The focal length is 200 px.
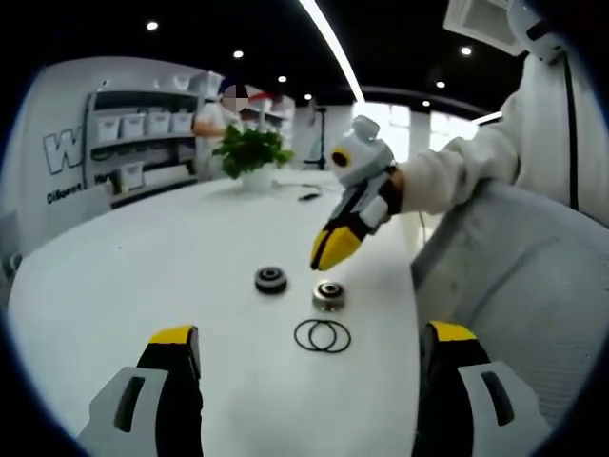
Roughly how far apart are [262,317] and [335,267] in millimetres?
150

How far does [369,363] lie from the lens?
15.6 centimetres

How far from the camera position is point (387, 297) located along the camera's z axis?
9.73 inches

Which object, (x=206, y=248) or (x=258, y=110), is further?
(x=258, y=110)

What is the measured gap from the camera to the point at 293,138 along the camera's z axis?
16.370ft

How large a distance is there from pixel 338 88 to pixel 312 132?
139.4 cm

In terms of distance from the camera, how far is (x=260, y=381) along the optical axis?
0.445 ft

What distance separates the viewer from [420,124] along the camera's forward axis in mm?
4163

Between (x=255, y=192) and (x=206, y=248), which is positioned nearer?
(x=206, y=248)

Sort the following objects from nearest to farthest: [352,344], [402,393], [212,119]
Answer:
[402,393] < [352,344] < [212,119]

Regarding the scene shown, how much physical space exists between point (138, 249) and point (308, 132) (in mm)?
5249

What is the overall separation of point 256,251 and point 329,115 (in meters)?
5.622

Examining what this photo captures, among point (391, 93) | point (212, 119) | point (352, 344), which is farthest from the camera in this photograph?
point (391, 93)

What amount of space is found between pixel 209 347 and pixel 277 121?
464.6 centimetres

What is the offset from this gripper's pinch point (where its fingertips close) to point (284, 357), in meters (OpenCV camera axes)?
(-0.026, 0.056, 0.047)

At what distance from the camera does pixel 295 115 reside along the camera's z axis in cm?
480.4

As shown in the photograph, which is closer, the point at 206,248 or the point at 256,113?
the point at 206,248

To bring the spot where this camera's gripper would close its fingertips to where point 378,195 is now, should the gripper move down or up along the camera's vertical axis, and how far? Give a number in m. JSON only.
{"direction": "up", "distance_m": 0.100}

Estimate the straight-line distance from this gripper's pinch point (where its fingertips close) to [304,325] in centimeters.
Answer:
9.8

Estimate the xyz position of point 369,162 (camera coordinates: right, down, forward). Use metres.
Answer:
(0.070, -0.084, 0.220)

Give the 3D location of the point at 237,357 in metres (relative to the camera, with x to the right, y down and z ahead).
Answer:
(-0.068, 0.116, 0.156)

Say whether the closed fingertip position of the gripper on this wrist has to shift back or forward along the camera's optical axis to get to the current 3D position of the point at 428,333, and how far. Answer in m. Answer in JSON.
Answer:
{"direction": "back", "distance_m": 0.024}

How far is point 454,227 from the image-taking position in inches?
10.50

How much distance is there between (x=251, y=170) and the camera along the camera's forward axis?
80.0 centimetres

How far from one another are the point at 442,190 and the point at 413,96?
511.6 centimetres

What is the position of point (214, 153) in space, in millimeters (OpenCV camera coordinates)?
(-403, -340, 743)

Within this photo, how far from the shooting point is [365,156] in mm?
220
